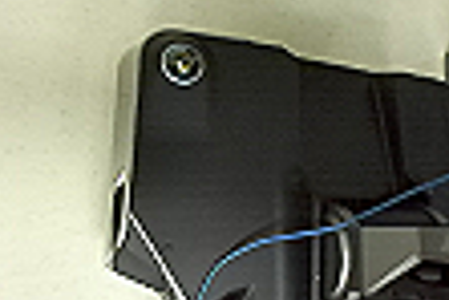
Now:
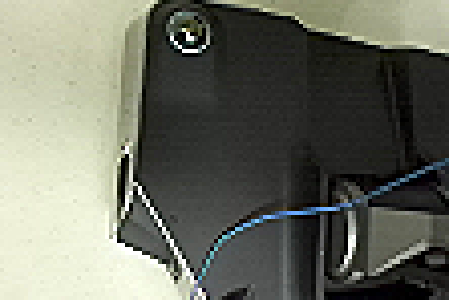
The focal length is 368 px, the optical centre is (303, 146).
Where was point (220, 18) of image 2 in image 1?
[212, 50]
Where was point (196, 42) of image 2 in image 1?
[188, 74]
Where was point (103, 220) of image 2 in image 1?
[96, 248]
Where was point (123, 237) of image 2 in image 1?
[118, 265]
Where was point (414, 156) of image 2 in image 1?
[403, 176]
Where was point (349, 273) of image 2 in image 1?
[345, 295]
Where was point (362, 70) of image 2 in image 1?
[350, 95]
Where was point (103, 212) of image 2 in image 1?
[96, 239]
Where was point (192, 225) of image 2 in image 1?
[187, 252]
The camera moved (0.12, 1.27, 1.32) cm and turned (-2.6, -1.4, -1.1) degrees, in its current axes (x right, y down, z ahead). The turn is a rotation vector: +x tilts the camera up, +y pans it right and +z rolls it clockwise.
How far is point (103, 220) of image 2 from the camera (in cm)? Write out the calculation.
Same point in image 1: (96, 248)
Lens distortion: small
Without the rotation = (96, 248) rotated by (2.6, 1.4, 1.1) degrees = (108, 225)
Parallax in x = 108 - 103 = 5 px, too small to triangulate
Estimated depth ≈ 67.0 cm
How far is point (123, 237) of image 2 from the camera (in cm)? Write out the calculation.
Same point in image 1: (118, 265)
Lens distortion: small
Without the rotation = (118, 265) rotated by (2.6, 1.4, 1.1) degrees = (129, 242)
Parallax in x = 129 - 123 = 6 px, too small to triangulate
Estimated depth ≈ 46.8 cm
